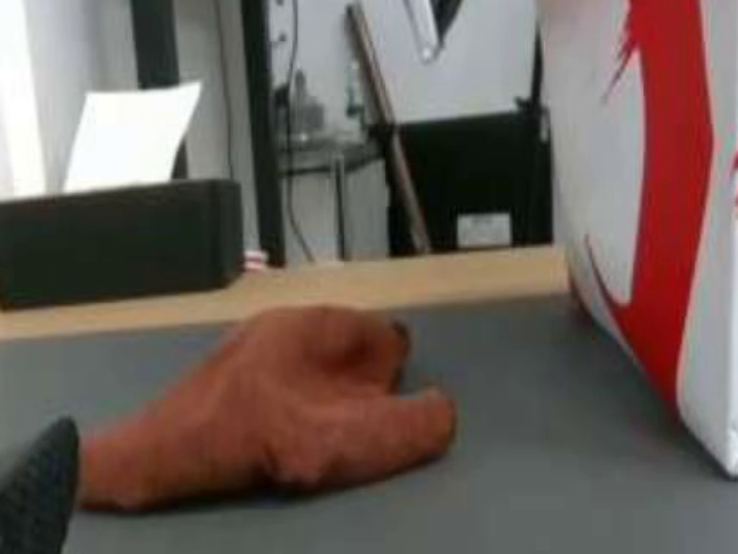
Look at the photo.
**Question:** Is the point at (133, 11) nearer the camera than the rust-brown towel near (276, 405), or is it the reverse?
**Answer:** It's the rust-brown towel near (276, 405).

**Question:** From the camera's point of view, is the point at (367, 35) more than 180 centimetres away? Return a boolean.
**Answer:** True

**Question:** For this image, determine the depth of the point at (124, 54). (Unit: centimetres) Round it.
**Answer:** I'd say 110 centimetres.

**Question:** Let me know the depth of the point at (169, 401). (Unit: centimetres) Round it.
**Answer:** The depth is 32 centimetres.

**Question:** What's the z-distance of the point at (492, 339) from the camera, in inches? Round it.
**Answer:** I'd estimate 20 inches.

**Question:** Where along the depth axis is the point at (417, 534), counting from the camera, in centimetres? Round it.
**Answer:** About 27 centimetres.

